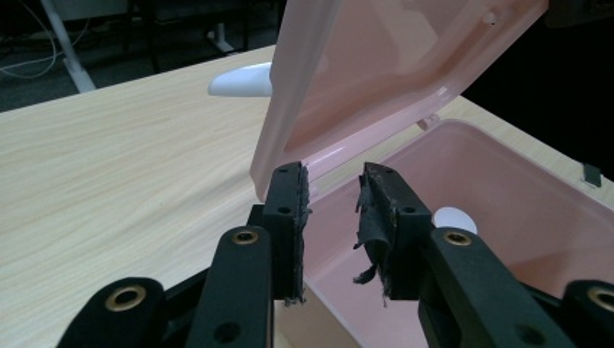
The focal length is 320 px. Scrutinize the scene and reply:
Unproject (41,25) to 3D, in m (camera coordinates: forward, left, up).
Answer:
(1.535, 1.305, 0.731)

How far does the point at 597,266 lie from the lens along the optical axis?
241 mm

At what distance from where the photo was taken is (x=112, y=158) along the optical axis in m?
0.367

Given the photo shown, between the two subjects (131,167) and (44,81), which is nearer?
(131,167)

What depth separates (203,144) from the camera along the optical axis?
15.86 inches

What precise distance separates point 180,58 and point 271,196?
1858 millimetres

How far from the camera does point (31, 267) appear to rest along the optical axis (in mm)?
272

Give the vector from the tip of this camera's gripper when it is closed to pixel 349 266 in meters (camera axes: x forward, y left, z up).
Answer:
(0.196, -0.033, -0.083)

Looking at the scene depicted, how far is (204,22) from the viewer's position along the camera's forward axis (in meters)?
1.227

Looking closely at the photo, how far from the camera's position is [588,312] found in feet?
0.177

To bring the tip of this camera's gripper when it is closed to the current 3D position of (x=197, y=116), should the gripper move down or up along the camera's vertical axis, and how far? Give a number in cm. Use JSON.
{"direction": "up", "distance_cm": 8.8}

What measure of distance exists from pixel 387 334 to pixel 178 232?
21.7cm

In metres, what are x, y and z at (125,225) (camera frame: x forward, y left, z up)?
(0.311, 0.181, -0.051)

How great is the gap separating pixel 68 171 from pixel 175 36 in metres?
1.783

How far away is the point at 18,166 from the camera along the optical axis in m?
0.343

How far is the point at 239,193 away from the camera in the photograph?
14.02 inches

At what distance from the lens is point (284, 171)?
9.8cm

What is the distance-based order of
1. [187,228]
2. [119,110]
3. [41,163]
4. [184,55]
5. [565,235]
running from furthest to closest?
[184,55]
[119,110]
[41,163]
[187,228]
[565,235]

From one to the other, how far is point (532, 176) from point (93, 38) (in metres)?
2.097

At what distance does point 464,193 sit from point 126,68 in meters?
1.729

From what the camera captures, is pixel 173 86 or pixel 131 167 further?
pixel 173 86

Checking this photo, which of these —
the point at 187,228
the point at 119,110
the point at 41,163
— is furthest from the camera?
the point at 119,110

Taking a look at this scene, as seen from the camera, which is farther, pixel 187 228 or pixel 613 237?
pixel 187 228

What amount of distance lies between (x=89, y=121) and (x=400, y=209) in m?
0.456

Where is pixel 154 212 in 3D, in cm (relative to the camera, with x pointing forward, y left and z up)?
(32.5, 15.9, -4.0)

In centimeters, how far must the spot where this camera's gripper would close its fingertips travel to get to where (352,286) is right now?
21.1

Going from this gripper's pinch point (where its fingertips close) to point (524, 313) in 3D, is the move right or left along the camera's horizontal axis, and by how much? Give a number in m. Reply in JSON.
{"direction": "right", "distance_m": 0.026}
